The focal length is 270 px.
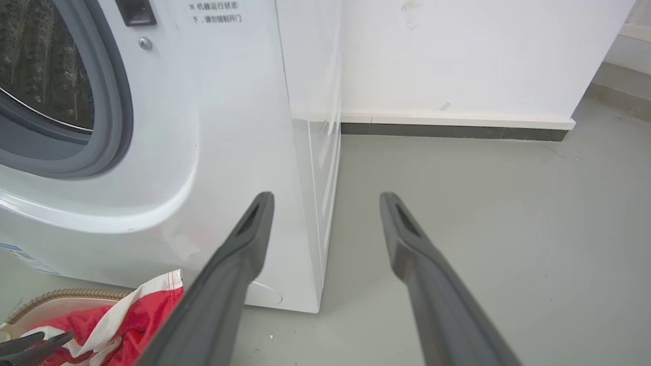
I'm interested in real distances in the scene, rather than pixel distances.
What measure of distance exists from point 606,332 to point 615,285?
4.47 inches

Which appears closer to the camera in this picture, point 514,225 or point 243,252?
point 243,252

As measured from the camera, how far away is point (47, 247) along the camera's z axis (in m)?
0.422

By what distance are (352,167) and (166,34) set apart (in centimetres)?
63.9

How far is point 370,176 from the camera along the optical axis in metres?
0.758

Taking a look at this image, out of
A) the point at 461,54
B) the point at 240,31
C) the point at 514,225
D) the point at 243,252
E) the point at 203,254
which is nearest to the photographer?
the point at 243,252

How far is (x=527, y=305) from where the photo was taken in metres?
0.478

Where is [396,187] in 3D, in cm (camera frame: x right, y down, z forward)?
(18.6, 1.0, 71.7)

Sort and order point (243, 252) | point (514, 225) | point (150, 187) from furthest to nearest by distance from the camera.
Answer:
point (514, 225)
point (150, 187)
point (243, 252)

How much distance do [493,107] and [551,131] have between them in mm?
201

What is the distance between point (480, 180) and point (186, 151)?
2.354 ft

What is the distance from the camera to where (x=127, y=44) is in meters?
0.191

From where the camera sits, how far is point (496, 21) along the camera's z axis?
63.5 cm

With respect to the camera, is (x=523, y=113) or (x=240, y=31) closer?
(x=240, y=31)

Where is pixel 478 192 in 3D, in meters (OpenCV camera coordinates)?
(0.391, 0.023, 0.688)

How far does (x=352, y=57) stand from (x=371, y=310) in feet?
2.102

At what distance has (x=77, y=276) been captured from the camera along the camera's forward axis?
0.504m

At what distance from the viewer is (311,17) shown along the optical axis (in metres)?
0.253

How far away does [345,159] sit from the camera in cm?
81.8

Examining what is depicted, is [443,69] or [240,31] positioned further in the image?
[443,69]

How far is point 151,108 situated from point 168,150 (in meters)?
0.045

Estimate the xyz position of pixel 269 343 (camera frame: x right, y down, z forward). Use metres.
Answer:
(-0.098, 0.278, 0.457)

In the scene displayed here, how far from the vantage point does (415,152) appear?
2.685 ft
